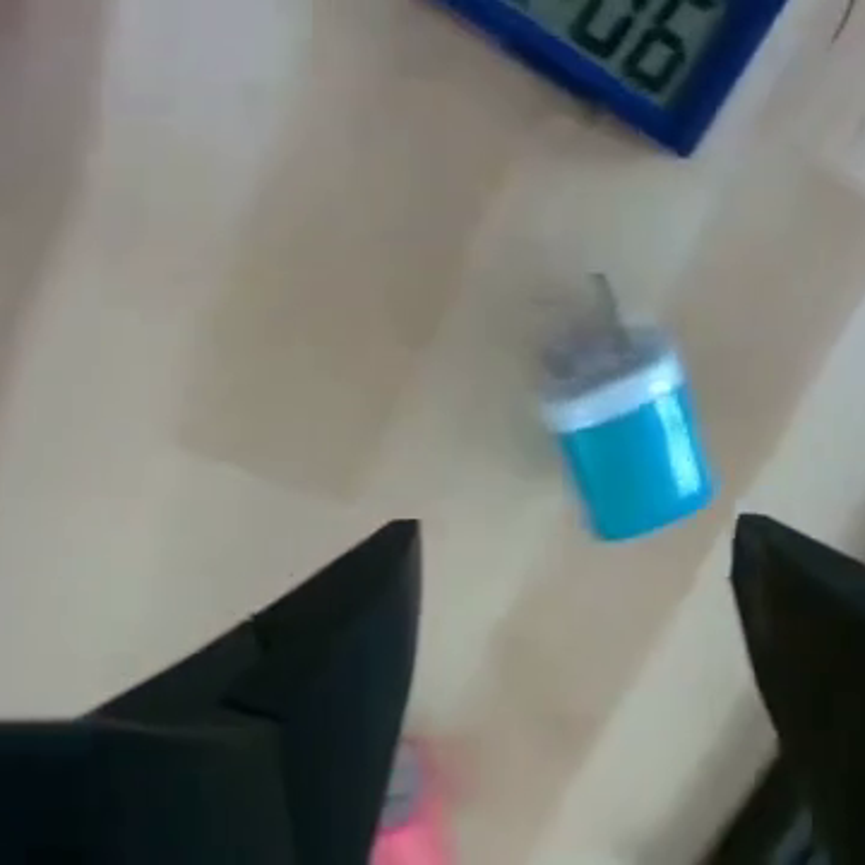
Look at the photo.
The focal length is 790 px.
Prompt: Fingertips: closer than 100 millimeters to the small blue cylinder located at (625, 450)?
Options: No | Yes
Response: Yes

